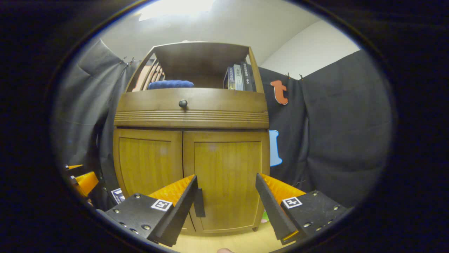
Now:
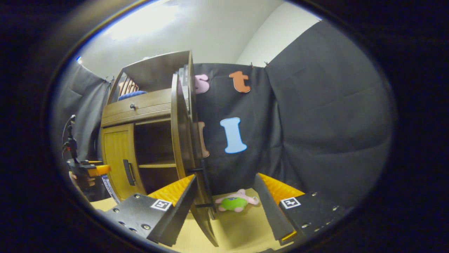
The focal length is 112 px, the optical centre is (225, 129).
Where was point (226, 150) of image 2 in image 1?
hidden
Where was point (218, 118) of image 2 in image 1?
hidden
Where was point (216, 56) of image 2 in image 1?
hidden
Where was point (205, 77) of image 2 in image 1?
hidden
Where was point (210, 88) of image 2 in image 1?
hidden
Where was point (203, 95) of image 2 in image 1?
hidden
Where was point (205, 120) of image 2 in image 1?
hidden
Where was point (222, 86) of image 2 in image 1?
hidden
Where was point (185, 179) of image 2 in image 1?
on the gripper
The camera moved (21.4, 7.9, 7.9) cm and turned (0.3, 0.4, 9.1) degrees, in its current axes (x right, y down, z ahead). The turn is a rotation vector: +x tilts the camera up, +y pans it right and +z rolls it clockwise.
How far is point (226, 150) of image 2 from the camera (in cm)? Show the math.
In image 1: hidden, so can't triangulate
Depth ≈ 78.5 cm
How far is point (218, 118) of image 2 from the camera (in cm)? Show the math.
In image 1: hidden, so can't triangulate
Depth ≈ 85.4 cm
